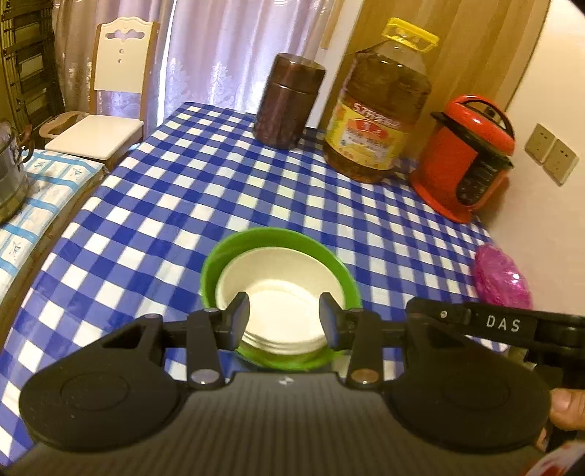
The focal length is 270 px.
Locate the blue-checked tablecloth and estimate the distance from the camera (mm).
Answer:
(204, 193), 408 mm

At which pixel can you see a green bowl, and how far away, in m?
(331,264), 0.282 m

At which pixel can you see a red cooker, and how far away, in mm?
(467, 157), 463 mm

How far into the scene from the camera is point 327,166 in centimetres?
57.5

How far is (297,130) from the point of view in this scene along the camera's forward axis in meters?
0.561

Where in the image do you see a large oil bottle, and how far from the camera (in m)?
(380, 113), 0.449 m

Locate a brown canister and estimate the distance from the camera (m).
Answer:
(289, 103), 0.505 m

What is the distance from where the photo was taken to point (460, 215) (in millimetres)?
561

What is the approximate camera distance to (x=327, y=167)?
568 mm

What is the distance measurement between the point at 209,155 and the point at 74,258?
1.006 feet

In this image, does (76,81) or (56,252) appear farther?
(76,81)

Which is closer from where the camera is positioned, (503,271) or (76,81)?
(503,271)

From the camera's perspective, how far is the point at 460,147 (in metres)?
0.468

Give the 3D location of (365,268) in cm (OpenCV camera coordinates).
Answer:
(11.9, 5.3, 39.1)

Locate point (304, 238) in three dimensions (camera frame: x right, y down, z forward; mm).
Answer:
(21, 7, 290)

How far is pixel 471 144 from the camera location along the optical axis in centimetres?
44.4

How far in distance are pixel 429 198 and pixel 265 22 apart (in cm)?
122.5

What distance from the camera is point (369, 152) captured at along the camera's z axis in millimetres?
506

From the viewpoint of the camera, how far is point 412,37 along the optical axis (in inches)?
14.40

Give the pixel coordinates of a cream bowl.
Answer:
(281, 289)

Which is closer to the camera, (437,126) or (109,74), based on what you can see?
(437,126)

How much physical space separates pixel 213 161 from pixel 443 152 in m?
0.480

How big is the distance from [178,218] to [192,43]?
134.8 cm
